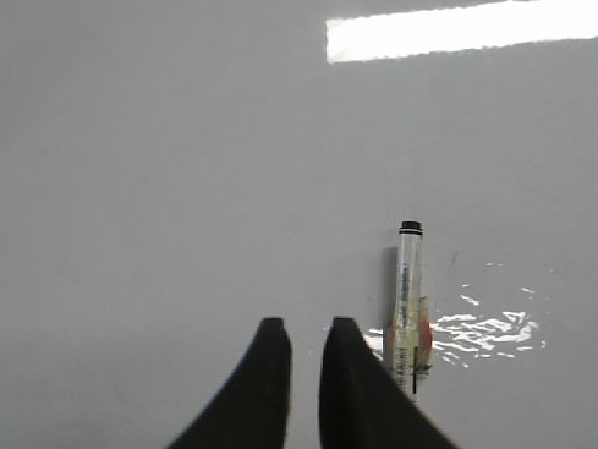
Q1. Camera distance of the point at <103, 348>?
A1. 40.1 centimetres.

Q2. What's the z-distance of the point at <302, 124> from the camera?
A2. 43.5 centimetres.

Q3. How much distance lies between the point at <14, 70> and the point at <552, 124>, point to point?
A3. 39.5 centimetres.

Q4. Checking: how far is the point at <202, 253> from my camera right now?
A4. 41.5 centimetres.

